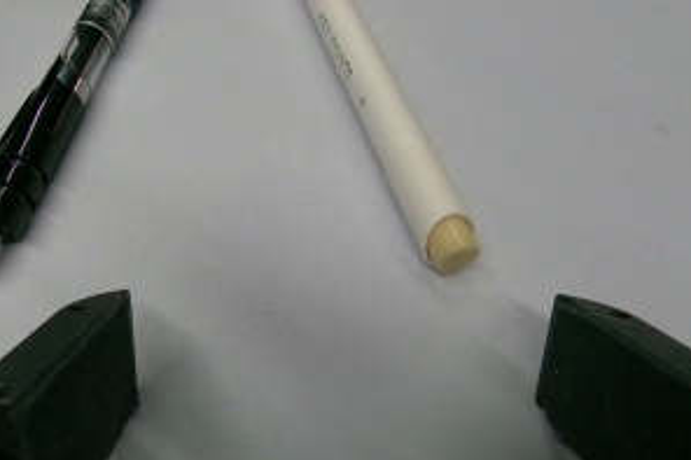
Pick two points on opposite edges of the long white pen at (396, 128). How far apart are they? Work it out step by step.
Physical span ≈ 1.2 cm
Opposite edges: (370, 141), (416, 120)
Span in the image = √((416 − 370)² + (141 − 120)²) = 51 px
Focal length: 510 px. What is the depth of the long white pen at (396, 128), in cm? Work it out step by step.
Distance from the camera = focal length × physical span ÷ span in the image = 510 × 1.2 ÷ 51 = 12.0 cm
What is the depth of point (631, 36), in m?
0.158
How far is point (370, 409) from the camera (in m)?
0.101
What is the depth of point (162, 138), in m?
0.136
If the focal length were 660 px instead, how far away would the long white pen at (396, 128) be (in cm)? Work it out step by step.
Distance from the camera = focal length × physical span ÷ span in the image = 660 × 1.2 ÷ 51 = 15.5 cm
